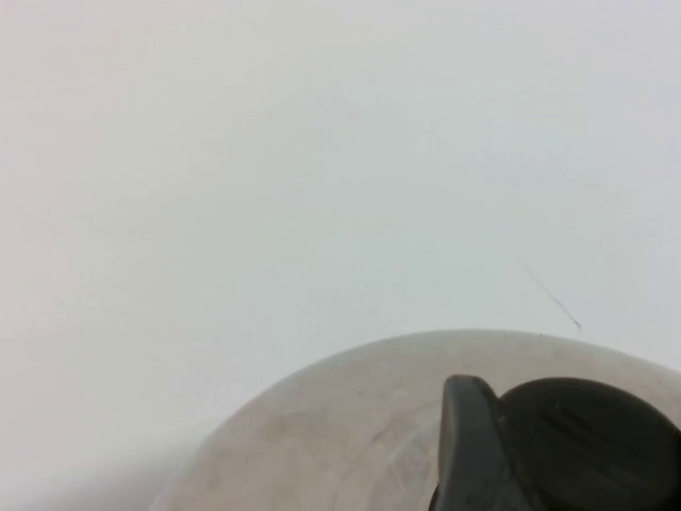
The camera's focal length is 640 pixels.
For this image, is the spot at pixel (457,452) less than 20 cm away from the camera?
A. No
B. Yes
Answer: B
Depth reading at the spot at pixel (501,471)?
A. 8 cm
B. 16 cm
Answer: A
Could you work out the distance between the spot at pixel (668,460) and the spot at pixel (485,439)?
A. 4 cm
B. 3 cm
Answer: A
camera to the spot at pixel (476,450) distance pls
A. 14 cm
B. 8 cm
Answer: B
